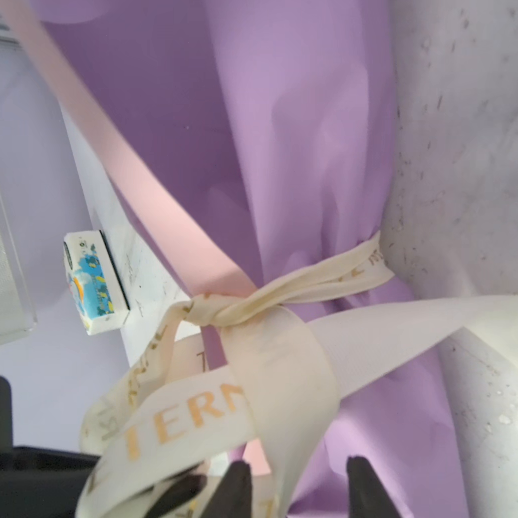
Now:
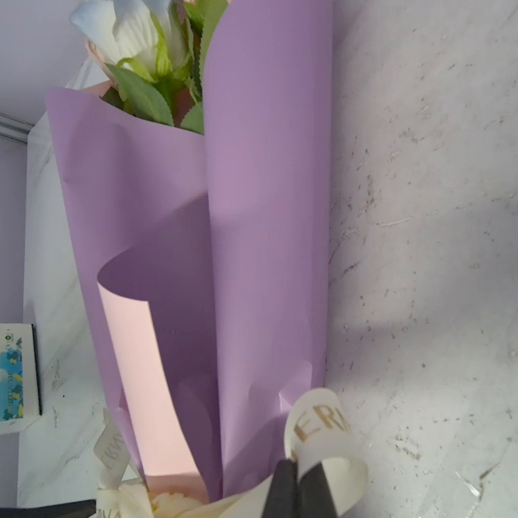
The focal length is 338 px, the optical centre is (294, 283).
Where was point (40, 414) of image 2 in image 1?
[128, 309]
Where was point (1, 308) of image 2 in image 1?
[73, 225]
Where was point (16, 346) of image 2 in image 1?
[91, 252]
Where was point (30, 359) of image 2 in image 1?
[107, 263]
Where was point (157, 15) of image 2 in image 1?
out of view
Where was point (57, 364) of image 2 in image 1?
[128, 260]
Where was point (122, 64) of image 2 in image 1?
out of view
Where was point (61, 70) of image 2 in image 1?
out of view
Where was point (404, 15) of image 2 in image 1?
out of view
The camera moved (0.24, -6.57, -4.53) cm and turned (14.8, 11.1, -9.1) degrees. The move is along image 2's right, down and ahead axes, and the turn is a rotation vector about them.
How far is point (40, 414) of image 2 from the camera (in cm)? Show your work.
In image 1: (128, 309)
Lens distortion: small, but non-square pixels can throw off triangulation
Depth ≈ 51.0 cm
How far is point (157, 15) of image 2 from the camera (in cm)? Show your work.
In image 1: out of view, so can't triangulate
Depth ≈ 20.4 cm
